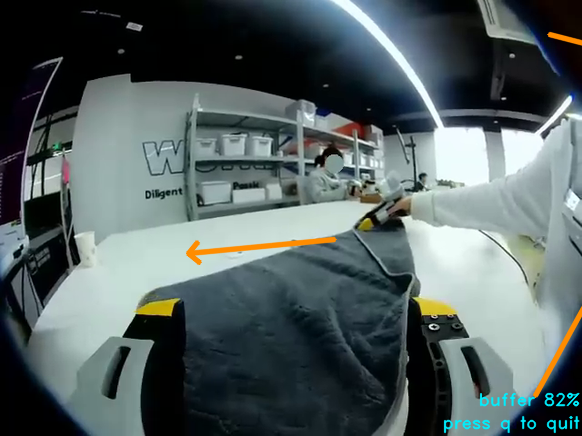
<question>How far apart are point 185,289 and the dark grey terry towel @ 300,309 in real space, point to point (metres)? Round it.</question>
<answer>About 0.2 m</answer>
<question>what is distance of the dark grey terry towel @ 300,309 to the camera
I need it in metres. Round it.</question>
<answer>About 0.2 m</answer>
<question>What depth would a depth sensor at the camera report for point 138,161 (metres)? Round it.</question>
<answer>About 1.8 m</answer>
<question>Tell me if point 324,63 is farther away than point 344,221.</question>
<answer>Yes</answer>
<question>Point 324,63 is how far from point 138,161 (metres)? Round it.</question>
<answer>About 2.9 m</answer>
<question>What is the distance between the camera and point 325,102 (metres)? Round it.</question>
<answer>About 3.5 m</answer>
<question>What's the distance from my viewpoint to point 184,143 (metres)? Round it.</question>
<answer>About 2.2 m</answer>
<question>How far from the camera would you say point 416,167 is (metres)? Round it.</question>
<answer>About 5.1 m</answer>
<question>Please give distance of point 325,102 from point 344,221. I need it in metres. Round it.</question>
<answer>About 3.7 m</answer>
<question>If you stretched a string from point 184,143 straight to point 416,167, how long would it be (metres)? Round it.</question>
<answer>About 6.2 m</answer>
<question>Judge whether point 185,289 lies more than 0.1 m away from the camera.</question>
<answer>Yes</answer>
